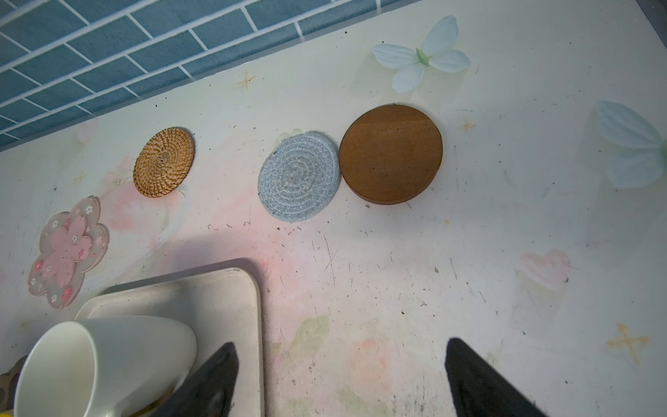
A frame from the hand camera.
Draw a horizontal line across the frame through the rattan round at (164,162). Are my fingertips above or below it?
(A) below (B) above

(A) below

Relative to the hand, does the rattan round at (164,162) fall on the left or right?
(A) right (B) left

(B) left

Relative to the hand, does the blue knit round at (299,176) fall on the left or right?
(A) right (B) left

(B) left

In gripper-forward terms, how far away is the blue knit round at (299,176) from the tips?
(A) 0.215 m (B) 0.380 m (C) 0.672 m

(A) 0.215 m

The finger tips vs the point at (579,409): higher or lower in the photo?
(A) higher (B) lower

(A) higher

